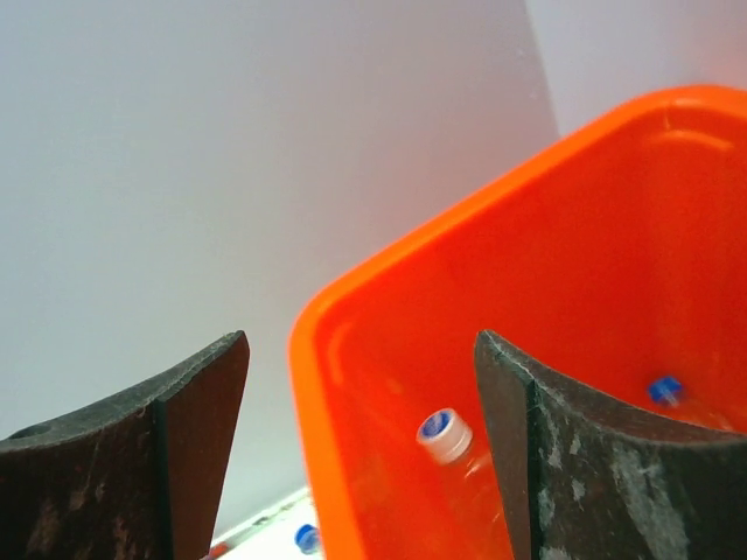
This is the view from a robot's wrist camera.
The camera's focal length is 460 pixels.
- Fingertips to the bottle at column 678, row 405, what's the distance?
[A] 43.1 cm [B] 105.1 cm [C] 67.3 cm [D] 27.6 cm
- [A]
